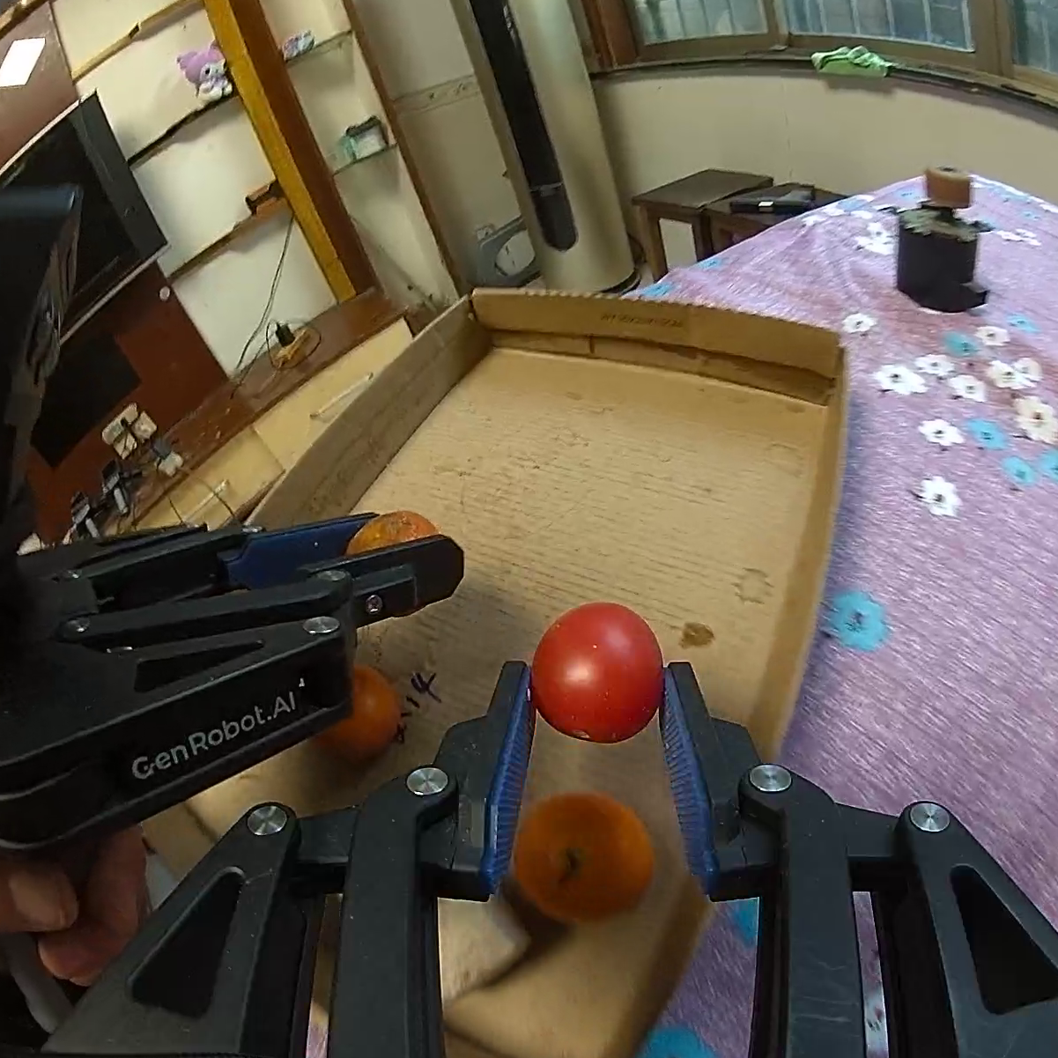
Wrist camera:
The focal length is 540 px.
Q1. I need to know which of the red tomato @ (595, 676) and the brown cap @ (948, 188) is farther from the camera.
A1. The brown cap

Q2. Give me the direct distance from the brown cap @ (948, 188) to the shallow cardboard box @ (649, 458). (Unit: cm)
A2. 26.1 centimetres

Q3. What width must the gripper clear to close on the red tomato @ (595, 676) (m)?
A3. 0.028 metres

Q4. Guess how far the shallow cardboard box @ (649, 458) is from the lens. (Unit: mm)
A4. 229 millimetres

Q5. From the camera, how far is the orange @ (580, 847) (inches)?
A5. 4.5 inches

